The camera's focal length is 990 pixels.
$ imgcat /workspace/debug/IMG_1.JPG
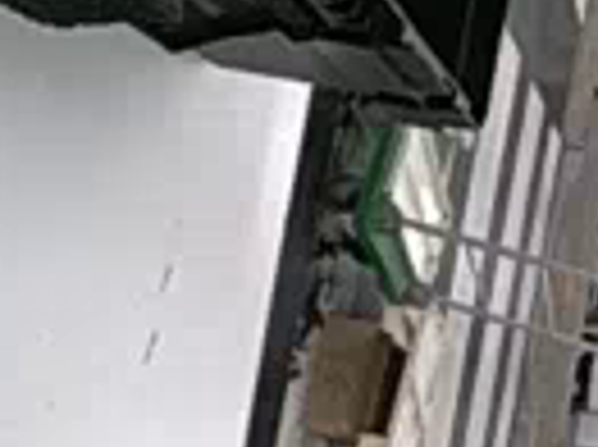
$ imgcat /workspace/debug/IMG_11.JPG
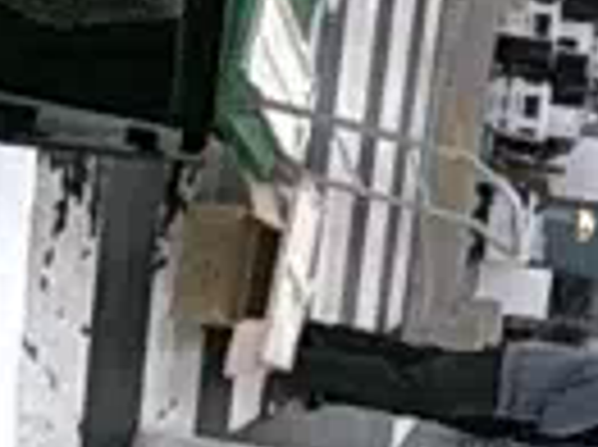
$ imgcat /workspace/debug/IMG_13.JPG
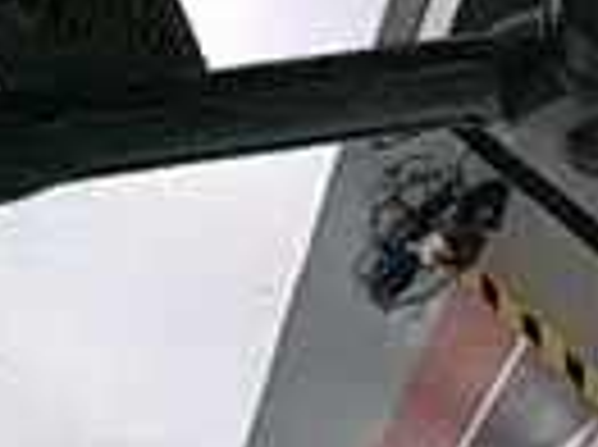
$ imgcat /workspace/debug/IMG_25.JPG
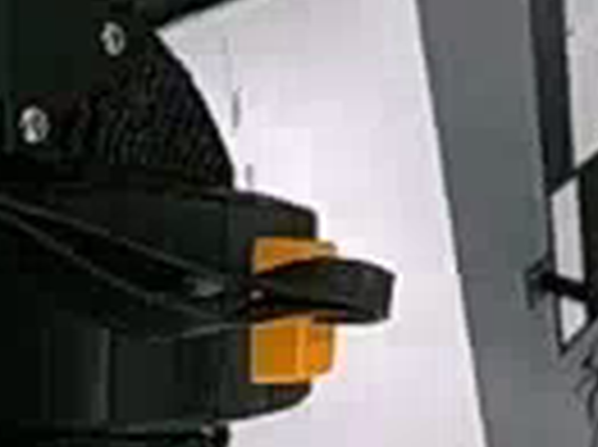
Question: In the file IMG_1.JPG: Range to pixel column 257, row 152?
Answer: Roughly 62.0 centimetres

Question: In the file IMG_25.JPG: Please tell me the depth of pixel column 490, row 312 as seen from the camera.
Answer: Roughly 206.2 centimetres

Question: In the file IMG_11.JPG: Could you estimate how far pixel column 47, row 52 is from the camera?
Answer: Roughly 49.7 centimetres

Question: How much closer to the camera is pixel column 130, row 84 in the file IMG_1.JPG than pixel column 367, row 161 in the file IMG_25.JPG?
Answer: 8.5 centimetres

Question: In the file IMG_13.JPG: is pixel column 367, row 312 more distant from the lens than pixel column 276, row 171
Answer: Yes

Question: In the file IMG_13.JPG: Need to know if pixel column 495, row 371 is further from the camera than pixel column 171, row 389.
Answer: Yes

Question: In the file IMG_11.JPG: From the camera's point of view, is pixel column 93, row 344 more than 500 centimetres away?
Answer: No

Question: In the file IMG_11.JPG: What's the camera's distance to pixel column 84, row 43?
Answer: Roughly 49.3 centimetres

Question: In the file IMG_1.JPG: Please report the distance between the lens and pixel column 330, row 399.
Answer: Roughly 290.3 centimetres

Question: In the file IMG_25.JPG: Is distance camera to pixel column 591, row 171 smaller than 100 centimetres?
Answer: No

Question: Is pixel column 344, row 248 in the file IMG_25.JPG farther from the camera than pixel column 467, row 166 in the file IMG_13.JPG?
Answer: No

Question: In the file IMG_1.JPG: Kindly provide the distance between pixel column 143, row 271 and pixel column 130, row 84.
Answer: Roughly 9.3 centimetres

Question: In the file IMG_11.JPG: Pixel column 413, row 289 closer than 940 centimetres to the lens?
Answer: Yes

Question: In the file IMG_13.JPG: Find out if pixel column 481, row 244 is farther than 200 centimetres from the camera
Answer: Yes

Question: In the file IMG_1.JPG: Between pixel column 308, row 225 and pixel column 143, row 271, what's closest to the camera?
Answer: Pixel column 143, row 271

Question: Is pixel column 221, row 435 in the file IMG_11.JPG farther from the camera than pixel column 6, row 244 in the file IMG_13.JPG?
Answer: Yes

